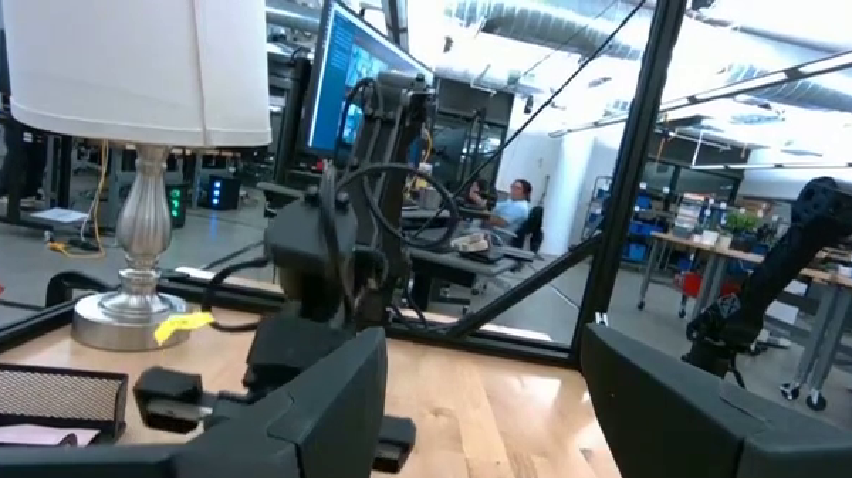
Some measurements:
Operator: Sideways distance, fingertips to the organizer at (43, 396) in m?
Robot: Roughly 0.330 metres left.
Operator: Does the TCP fall short of the organizer at (43, 396) after 0.3 metres along its heading? Reply YES or NO.
Robot: NO
